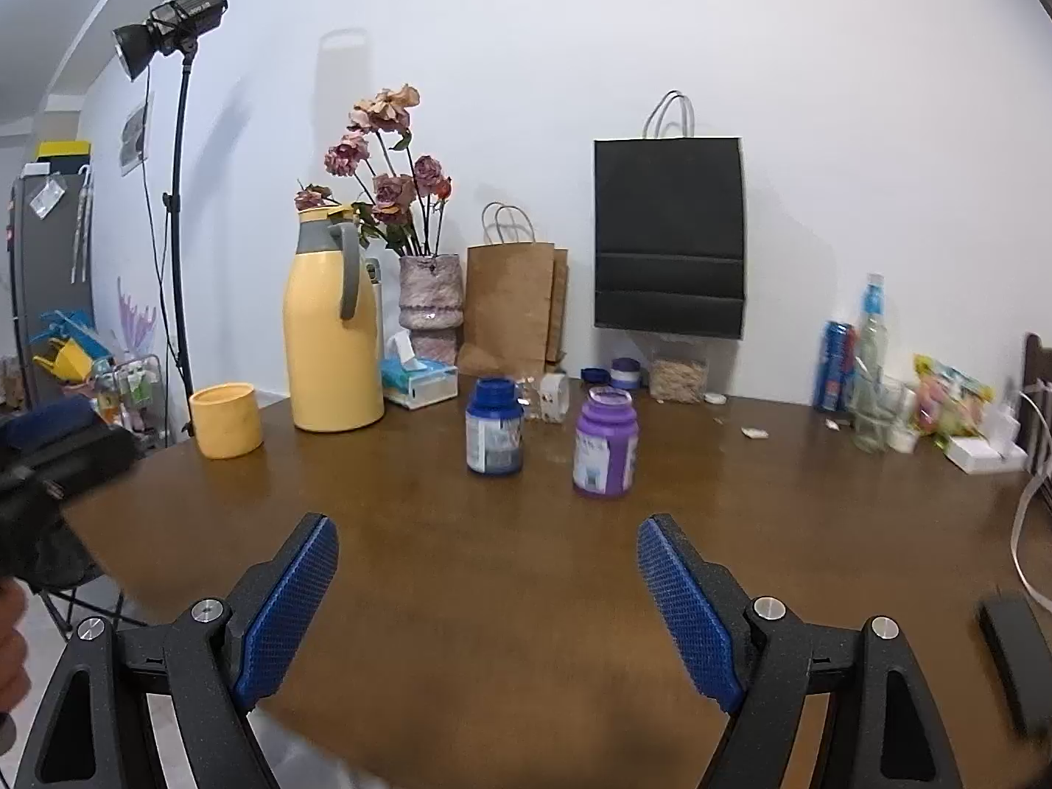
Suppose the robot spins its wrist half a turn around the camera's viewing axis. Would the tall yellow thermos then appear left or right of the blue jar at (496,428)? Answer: right
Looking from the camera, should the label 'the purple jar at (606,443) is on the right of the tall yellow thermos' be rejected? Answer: no
